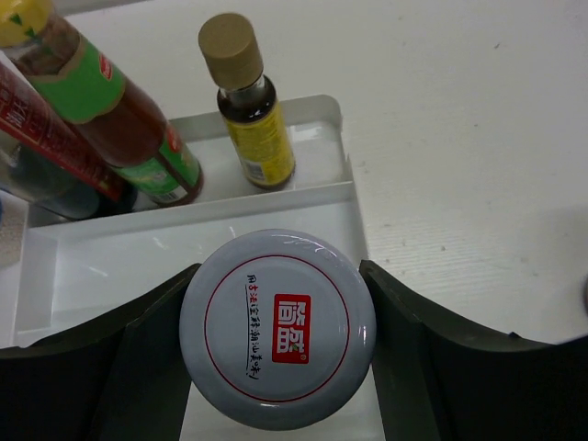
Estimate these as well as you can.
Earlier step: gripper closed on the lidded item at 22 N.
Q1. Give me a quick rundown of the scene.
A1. A black gripper is holding something with a round, pale grey lid above a white divided tray. Several bottles stand in the tray's back section, including a small one with a wooden-looking cap and a bigger one with dark red contents. The tray sits on a plain pale surface.

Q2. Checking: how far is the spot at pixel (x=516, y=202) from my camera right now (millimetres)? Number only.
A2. 293

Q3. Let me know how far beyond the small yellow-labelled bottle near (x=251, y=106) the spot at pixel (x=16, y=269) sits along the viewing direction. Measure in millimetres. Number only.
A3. 103

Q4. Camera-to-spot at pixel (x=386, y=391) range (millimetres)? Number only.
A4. 107

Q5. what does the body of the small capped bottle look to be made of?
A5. It looks like glass.

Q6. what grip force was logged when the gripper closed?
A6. It was logged at 22 N.

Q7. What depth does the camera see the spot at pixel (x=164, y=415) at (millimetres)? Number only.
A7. 98

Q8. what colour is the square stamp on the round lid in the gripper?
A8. Red with white characters

